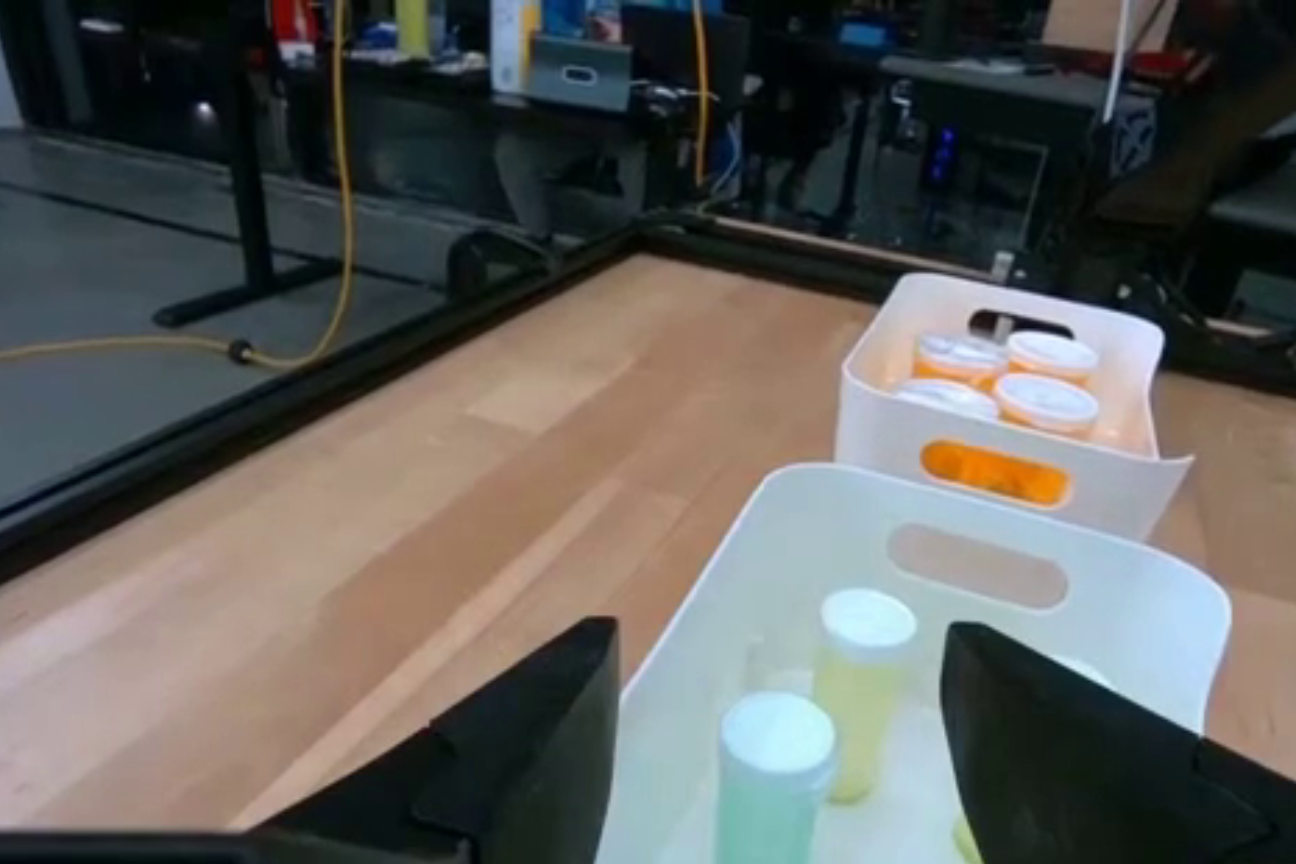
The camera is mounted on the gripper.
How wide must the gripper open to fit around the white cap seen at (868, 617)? About 1.0 inches
